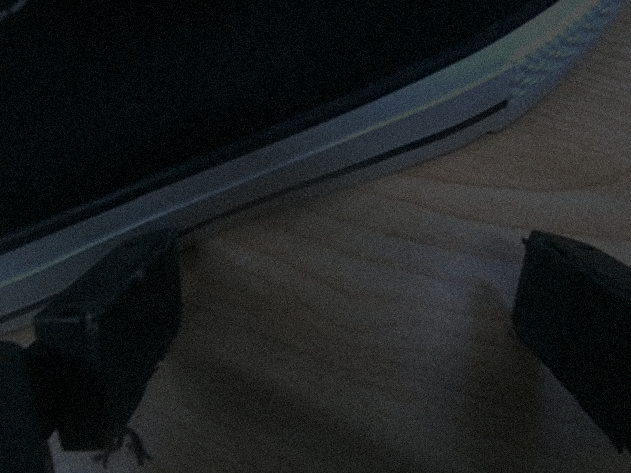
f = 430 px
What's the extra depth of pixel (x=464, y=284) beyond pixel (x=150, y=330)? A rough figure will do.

3 centimetres

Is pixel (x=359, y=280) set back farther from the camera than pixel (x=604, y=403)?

yes

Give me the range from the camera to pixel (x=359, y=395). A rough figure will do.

9 centimetres

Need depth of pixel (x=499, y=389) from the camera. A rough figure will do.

9 centimetres

